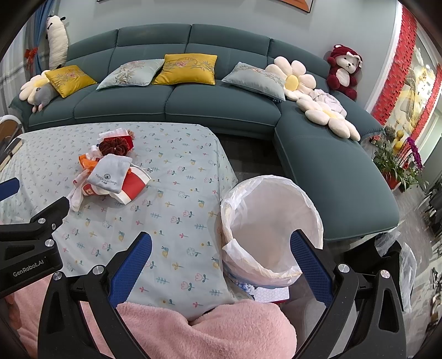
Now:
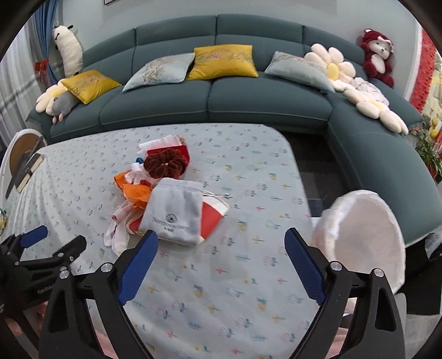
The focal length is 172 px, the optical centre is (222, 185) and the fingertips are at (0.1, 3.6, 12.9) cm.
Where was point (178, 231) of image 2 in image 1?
[109, 184]
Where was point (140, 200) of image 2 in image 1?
[92, 166]
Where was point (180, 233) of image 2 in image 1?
[110, 185]
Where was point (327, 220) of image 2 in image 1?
[228, 194]
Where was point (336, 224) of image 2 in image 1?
[235, 197]
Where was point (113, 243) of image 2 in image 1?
[71, 201]
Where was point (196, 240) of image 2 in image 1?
[119, 191]
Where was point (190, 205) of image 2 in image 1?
[120, 170]
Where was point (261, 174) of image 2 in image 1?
[184, 160]
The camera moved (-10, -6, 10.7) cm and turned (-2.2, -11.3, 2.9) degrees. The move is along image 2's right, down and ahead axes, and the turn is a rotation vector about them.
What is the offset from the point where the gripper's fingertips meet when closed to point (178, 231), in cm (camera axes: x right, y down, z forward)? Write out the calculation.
Match in image 1: (109, 184)
Lens distortion: noticeable, but triangulation still works here
Without the rotation = (109, 184) rotated by (2.2, 11.3, -2.9) degrees = (152, 182)
Parallax in y = 182 - 231 = -49 px
Pixels from centre = 182 - 185 = -3 px
Depth = (focal length * move down - pixels from centre * move ahead) / parallax = (172 * (-6) - (-3) * 10.7) / (-49) = (-1032 - (-32.1)) / (-49) = -999.9 / (-49) = 20.4 cm
Right of the camera ≈ -5.5 cm
Down from the camera ≈ 5.8 cm
Offset = (right, down, depth) - fingertips = (-5.5, 5.8, 20.4) - (0.1, 3.6, 12.9) = (-5.6, 2.2, 7.5) cm
Between the fingers? no
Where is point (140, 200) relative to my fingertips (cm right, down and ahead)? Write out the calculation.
Match in image 1: (92, 166)
Lens distortion: too large to triangulate
Depth by eye ≈ 22.5 cm
Right of the camera ≈ -11.7 cm
Down from the camera ≈ 2.1 cm
Offset = (right, down, depth) - fingertips = (-11.7, 2.1, 22.5) - (0.1, 3.6, 12.9) = (-11.8, -1.5, 9.6) cm
Between the fingers? no
